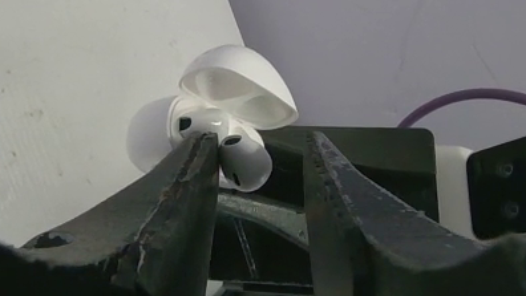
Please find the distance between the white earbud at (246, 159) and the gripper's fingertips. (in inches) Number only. 0.5
